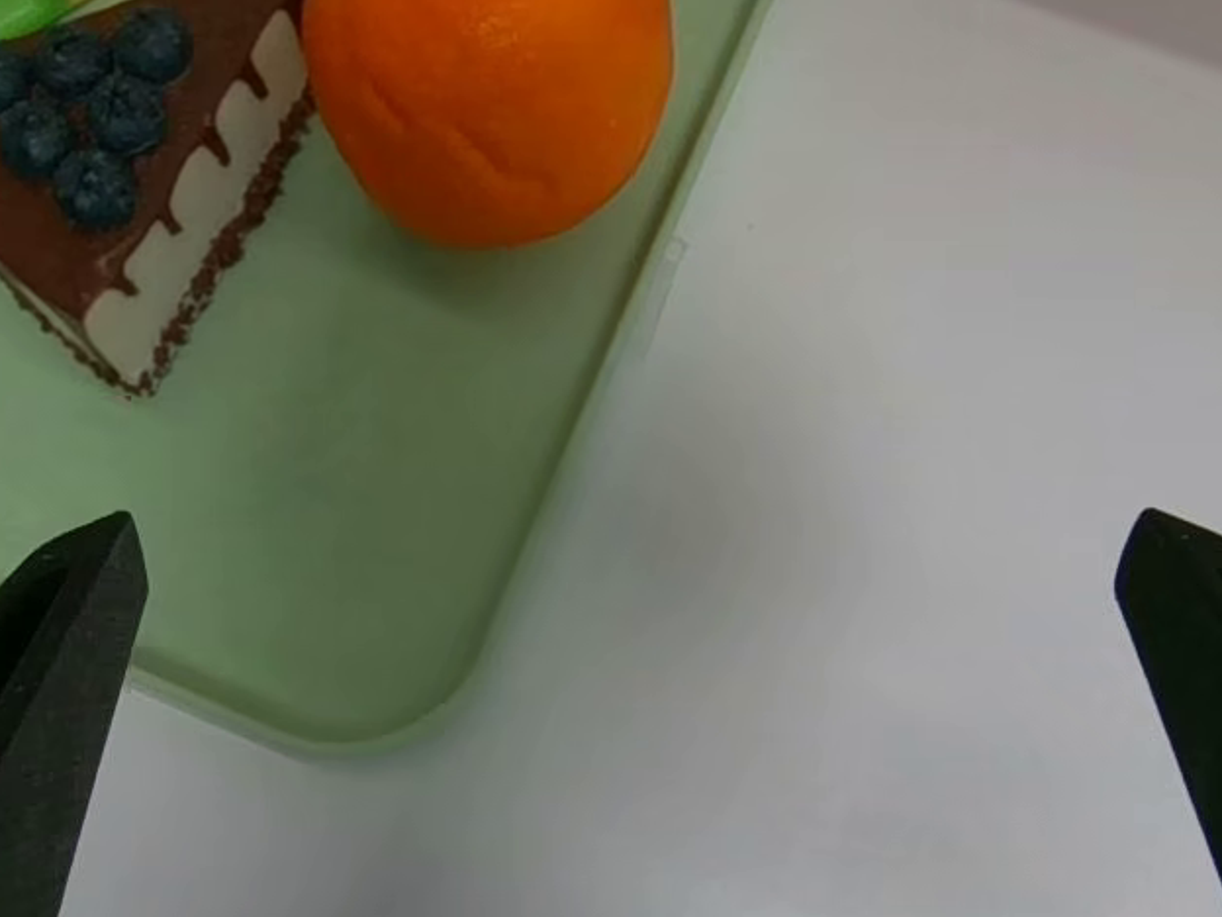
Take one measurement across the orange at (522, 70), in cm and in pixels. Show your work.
True span ≈ 7.0 cm
Edges: (310, 70), (672, 70)
Span in pixels = 672 - 310 = 362 px
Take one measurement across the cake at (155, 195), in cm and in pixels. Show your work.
True span ≈ 6.5 cm
Edges: (100, 13), (193, 322)
Span in pixels = √((193 - 100)² + (322 - 13)²) = 323 px
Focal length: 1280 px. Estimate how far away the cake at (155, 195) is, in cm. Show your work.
Distance from the camera = focal length × true span / span in pixels = 1280 × 6.5 / 323 = 25.8 cm
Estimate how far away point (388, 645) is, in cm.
28.2
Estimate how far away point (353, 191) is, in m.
0.297
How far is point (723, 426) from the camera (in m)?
0.287
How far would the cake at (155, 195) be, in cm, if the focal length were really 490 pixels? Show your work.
Distance from the camera = focal length × true span / span in pixels = 490 × 6.5 / 323 = 9.9 cm
